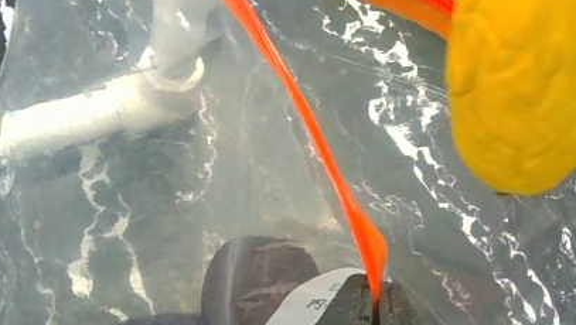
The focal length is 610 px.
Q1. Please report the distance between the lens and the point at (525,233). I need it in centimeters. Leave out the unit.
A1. 41.2

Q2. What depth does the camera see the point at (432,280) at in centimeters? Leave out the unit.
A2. 38.3

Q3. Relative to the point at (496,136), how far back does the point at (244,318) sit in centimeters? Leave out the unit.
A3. 19.9

